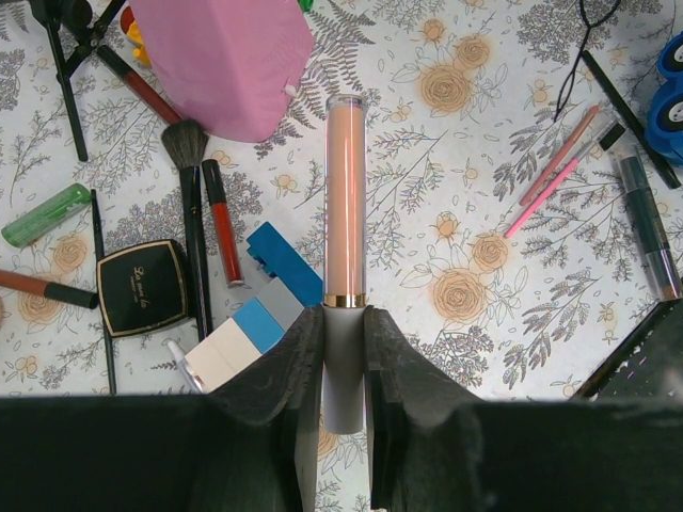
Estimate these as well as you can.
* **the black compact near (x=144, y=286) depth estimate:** 13.5 inches
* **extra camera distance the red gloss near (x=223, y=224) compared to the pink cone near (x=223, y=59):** 2.5 inches
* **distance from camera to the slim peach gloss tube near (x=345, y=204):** 5.6 inches
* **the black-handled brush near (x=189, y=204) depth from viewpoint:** 14.2 inches
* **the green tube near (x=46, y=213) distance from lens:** 14.3 inches
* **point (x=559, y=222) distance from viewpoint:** 13.7 inches
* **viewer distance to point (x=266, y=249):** 11.6 inches
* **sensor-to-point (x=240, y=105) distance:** 13.1 inches
